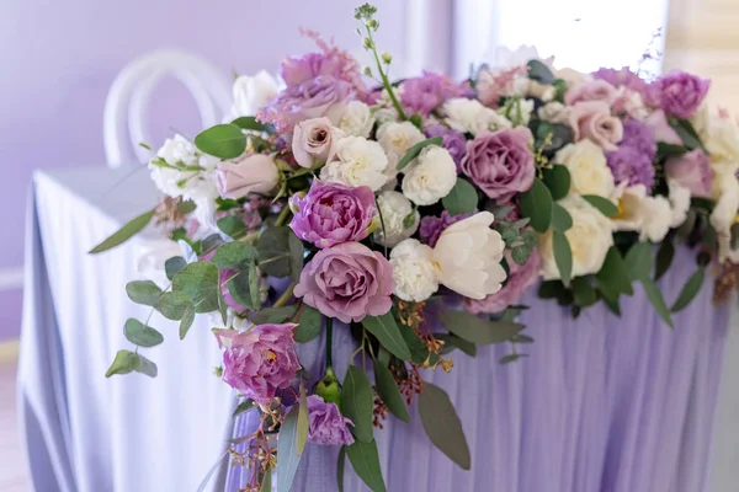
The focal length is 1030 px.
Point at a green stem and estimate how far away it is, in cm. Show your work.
Location: (329, 343)
Endpoints: (327, 370), (330, 317)
Span in pixels = √((330 − 327)² + (370 − 317)²) = 53 px
True span ≈ 5.2 cm
Depth = focal length × true span ÷ span in pixels = 1030 × 5.2 ÷ 53 = 101.1 cm
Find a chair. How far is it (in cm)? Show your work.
Location: (141, 94)
Endpoints: (104, 133), (213, 65)
Span in pixels = √((213 − 104)² + (133 − 65)²) = 128 px
True span ≈ 30.2 cm
Depth = focal length × true span ÷ span in pixels = 1030 × 30.2 ÷ 128 = 243.0 cm
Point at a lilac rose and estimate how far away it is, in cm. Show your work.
Location: (347, 282)
Endpoints: (298, 282), (394, 284)
Span in pixels = √((394 − 298)² + (284 − 282)²) = 96 px
True span ≈ 8.6 cm
Depth = focal length × true span ÷ span in pixels = 1030 × 8.6 ÷ 96 = 92.3 cm
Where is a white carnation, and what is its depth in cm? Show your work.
Location: (356, 164)
Endpoints: (327, 162), (387, 165)
Span in pixels = √((387 − 327)² + (165 − 162)²) = 60 px
True span ≈ 5.7 cm
Depth = focal length × true span ÷ span in pixels = 1030 × 5.7 ÷ 60 = 97.8 cm
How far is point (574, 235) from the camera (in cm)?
111.5
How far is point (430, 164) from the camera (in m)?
1.01
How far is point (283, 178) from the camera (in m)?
1.02
